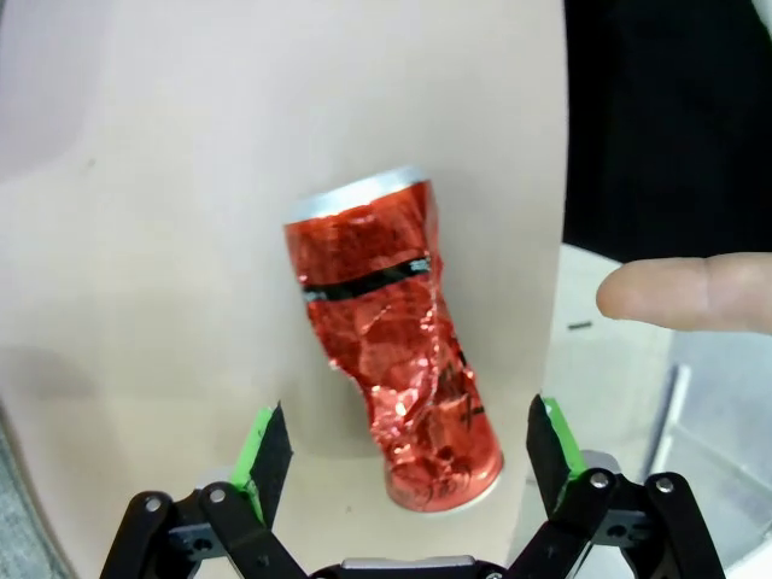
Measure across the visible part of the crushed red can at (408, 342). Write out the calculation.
Real size ≈ 4.2 cm
Endpoints: (330, 363), (454, 331)
Apparent size = √((454 - 330)² + (363 - 331)²) = 128 px
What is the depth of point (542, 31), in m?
0.168
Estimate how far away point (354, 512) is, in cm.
19.9
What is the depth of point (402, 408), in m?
0.140
